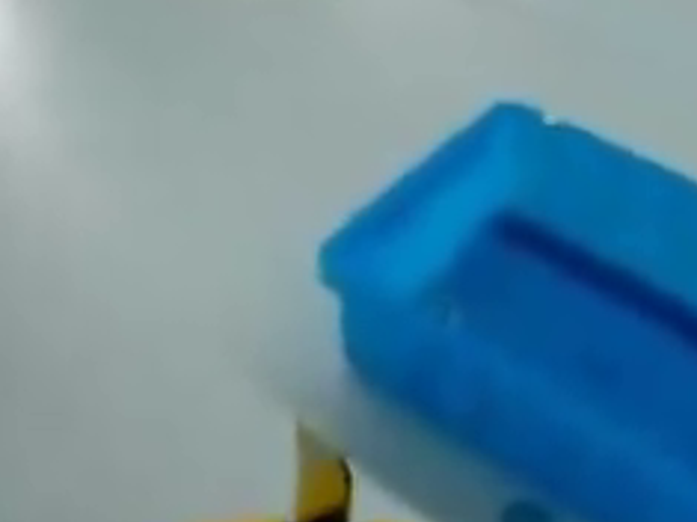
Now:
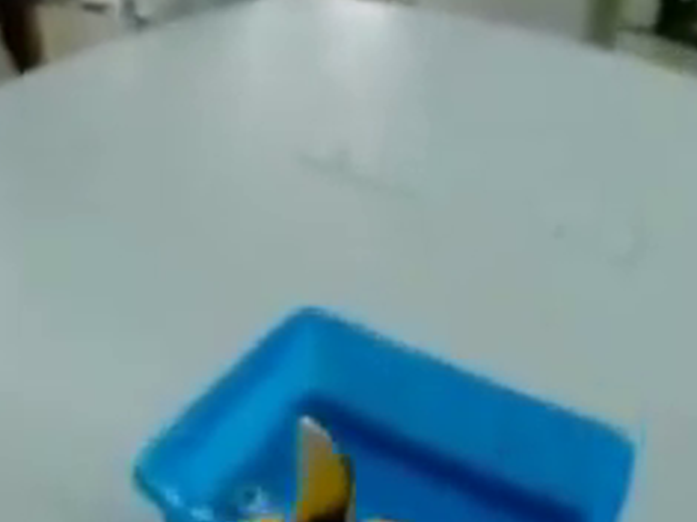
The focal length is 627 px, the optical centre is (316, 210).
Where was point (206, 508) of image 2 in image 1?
[382, 331]
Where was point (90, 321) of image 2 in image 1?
[239, 131]
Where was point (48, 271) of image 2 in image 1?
[189, 84]
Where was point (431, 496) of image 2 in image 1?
[638, 334]
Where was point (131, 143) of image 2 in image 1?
out of view
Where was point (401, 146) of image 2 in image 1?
out of view
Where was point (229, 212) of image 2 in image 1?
[390, 34]
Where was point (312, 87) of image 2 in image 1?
out of view
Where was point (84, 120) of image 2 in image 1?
out of view
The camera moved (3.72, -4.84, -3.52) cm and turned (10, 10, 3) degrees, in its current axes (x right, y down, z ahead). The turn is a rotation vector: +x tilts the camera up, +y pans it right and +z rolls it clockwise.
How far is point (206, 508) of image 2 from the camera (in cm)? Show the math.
Match in image 1: (382, 331)
Lens distortion: too large to triangulate
Depth ≈ 25.0 cm
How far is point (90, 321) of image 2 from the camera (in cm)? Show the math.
Match in image 1: (239, 131)
Lens distortion: too large to triangulate
Depth ≈ 35.7 cm
